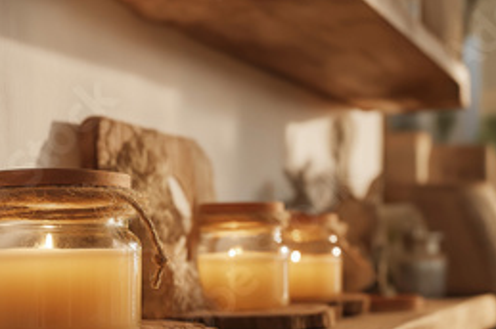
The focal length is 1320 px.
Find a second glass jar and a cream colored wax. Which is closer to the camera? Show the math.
Second glass jar: at (242, 255), depth: about 92.5 cm
Cream colored wax: at (56, 295), depth: about 69.0 cm
Comparison: 69.0 < 92.5
Closer to the camera: cream colored wax
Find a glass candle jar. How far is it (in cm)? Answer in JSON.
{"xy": [56, 261], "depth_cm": 69.4}
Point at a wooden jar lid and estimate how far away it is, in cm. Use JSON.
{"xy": [54, 178], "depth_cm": 68.6}
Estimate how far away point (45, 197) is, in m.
0.684
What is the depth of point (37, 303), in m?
0.687
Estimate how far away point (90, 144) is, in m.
0.890
